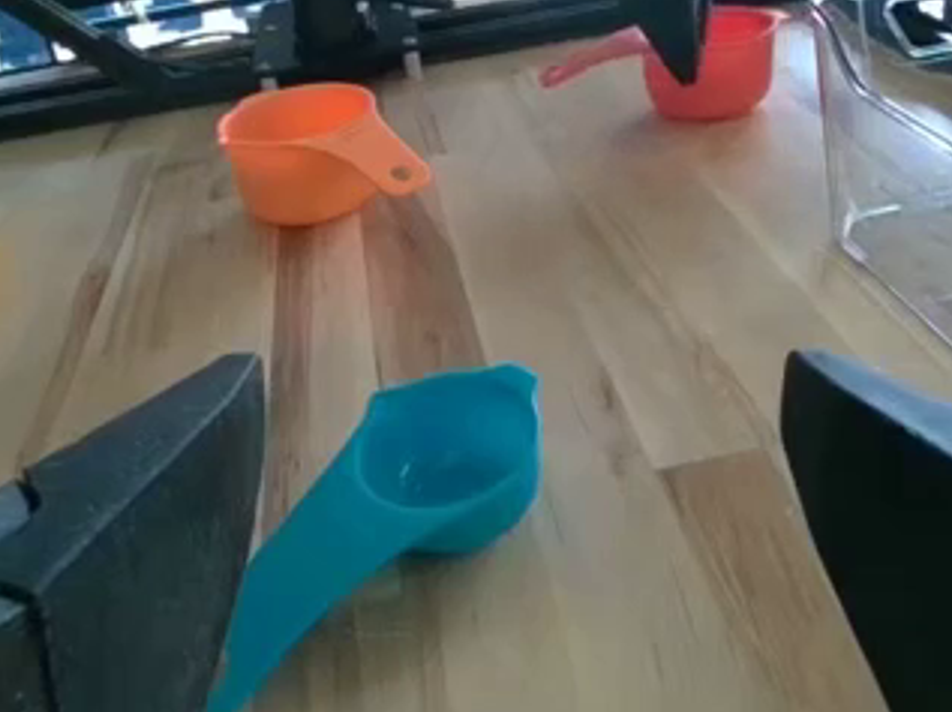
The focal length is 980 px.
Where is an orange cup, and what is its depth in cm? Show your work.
Pixel: (319, 157)
Opposite edges: (235, 176), (386, 126)
Size in pixels = √((386 - 235)² + (176 - 126)²) = 159 px
Physical size ≈ 8.3 cm
Depth = focal length × physical size / size in pixels = 980 × 8.3 / 159 = 51.2 cm
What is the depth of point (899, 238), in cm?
43.2
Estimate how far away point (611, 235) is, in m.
0.469
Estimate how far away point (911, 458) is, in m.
0.082
